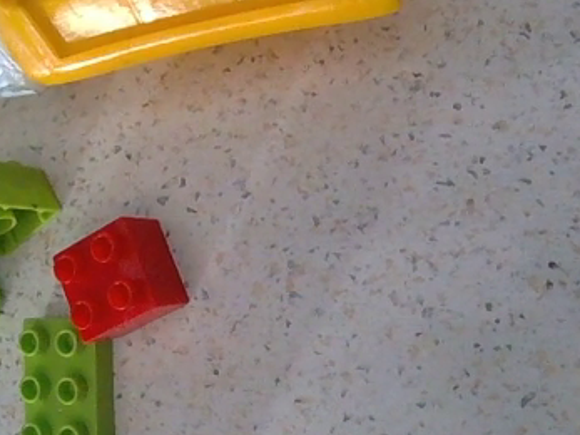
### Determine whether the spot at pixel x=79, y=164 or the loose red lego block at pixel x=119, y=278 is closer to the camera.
Of the loose red lego block at pixel x=119, y=278 and the spot at pixel x=79, y=164, the one nearer the lens is the loose red lego block at pixel x=119, y=278.

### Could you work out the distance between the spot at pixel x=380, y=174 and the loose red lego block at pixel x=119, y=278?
The spot at pixel x=380, y=174 and the loose red lego block at pixel x=119, y=278 are 3.5 in apart.

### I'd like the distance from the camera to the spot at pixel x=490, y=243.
The distance from the camera to the spot at pixel x=490, y=243 is 7.3 in.

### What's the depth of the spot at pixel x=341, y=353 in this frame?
The spot at pixel x=341, y=353 has a depth from the camera of 7.9 in.

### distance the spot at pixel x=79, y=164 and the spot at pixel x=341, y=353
The straight-line distance between the spot at pixel x=79, y=164 and the spot at pixel x=341, y=353 is 4.7 in.

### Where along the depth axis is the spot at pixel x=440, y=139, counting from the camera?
Measured from the camera, the spot at pixel x=440, y=139 is 7.6 in away.

